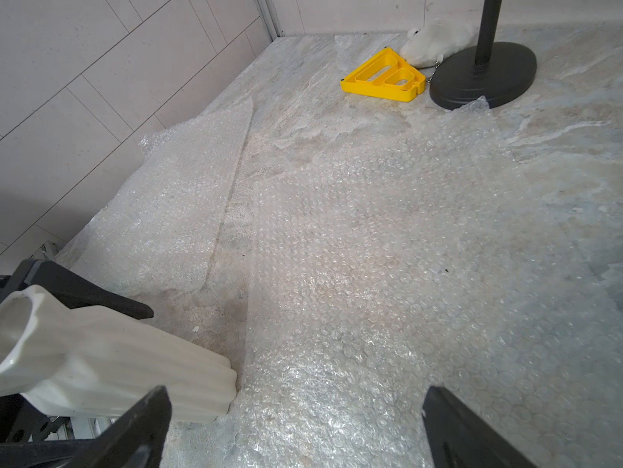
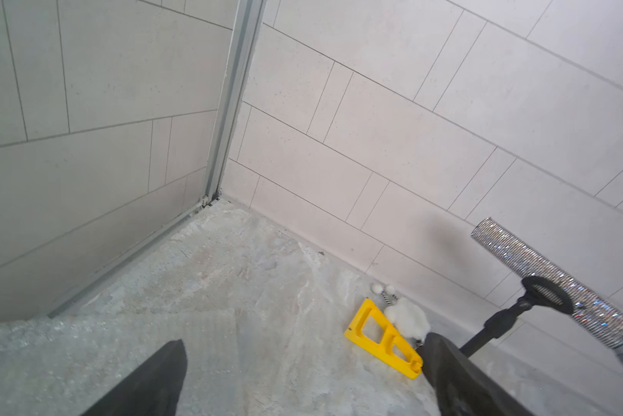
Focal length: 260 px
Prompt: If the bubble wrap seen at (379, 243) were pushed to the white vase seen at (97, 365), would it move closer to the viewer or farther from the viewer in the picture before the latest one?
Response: closer

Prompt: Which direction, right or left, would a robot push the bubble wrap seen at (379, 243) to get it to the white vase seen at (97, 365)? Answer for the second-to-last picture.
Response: left

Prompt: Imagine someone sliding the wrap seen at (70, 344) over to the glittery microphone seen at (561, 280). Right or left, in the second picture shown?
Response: right

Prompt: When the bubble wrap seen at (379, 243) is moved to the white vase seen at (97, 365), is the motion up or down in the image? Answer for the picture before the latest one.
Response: down

